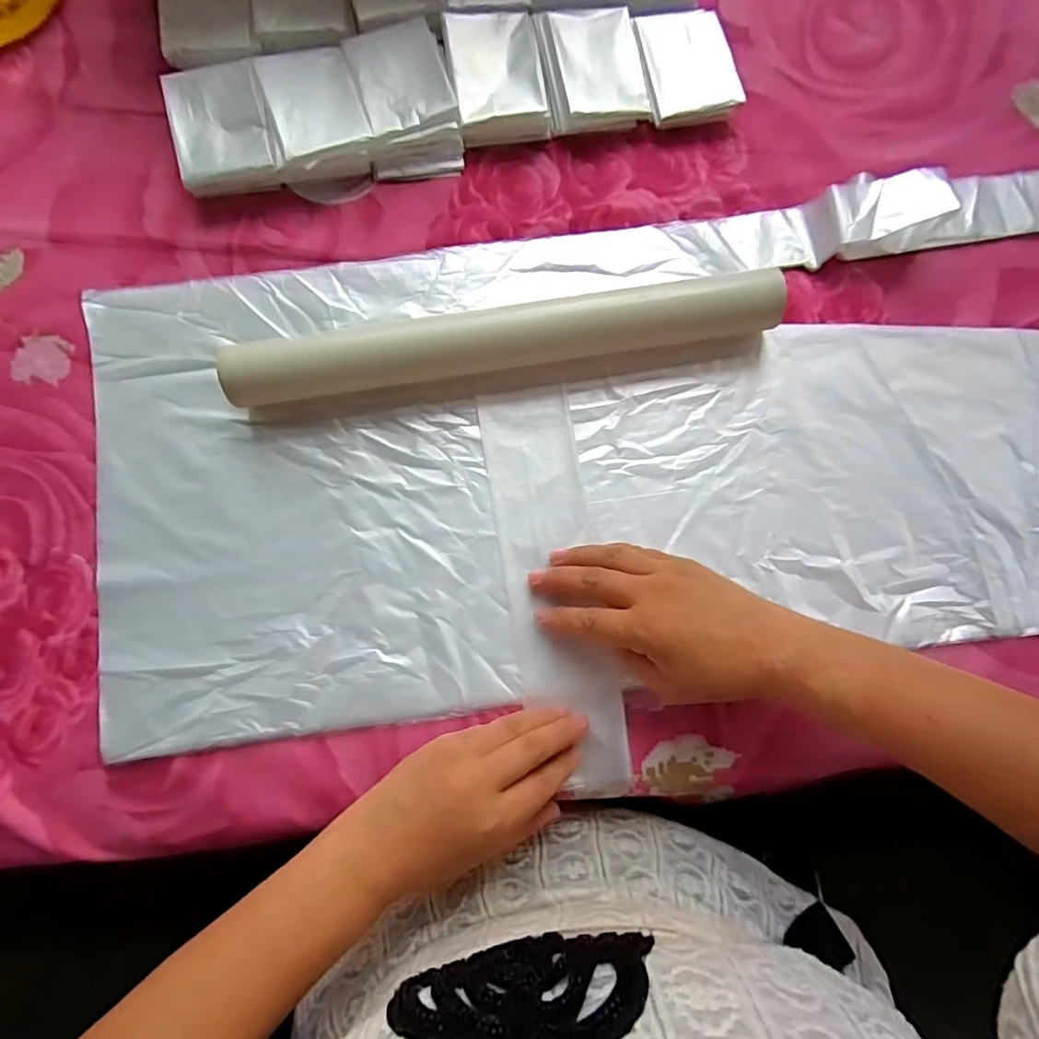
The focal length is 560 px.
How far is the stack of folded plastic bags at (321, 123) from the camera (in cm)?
39.8
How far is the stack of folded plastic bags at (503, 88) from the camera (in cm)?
40.7
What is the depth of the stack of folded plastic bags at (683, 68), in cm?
41.6
